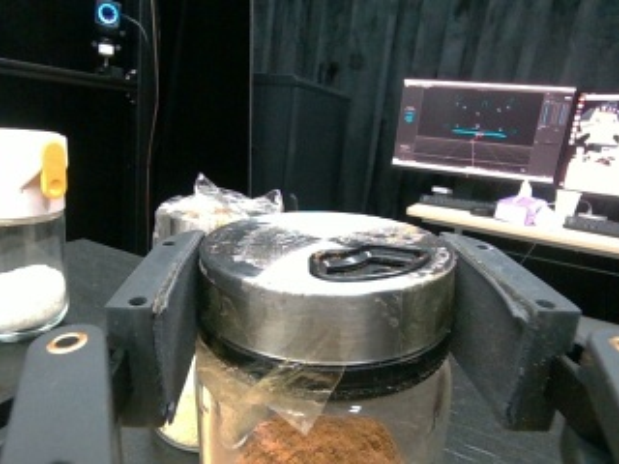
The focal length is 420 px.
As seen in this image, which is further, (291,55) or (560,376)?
(291,55)

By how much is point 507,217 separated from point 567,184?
0.40 metres

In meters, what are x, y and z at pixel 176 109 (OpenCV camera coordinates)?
(-0.476, -0.440, 1.477)

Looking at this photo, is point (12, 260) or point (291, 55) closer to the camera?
point (12, 260)

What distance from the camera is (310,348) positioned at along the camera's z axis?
0.06 metres

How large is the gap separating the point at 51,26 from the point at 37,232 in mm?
1251

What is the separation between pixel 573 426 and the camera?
65 mm

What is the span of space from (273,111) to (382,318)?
156.9 centimetres

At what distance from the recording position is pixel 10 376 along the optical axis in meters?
0.22

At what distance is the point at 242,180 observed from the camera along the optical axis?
1.53 metres

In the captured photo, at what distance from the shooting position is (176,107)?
147.6 centimetres

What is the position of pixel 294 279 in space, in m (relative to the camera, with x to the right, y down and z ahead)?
(-0.002, 0.007, 0.064)

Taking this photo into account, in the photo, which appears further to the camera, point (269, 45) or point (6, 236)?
point (269, 45)

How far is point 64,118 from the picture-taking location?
4.078 feet

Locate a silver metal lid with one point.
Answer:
(325, 277)

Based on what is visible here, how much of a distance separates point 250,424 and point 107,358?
0.03 metres

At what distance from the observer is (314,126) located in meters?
1.73

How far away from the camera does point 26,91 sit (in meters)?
1.12
